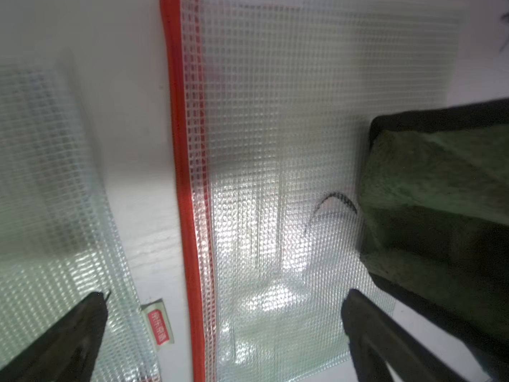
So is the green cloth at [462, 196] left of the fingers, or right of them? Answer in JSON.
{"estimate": "right"}
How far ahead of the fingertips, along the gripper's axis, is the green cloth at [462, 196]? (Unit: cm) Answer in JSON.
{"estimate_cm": 1.6}
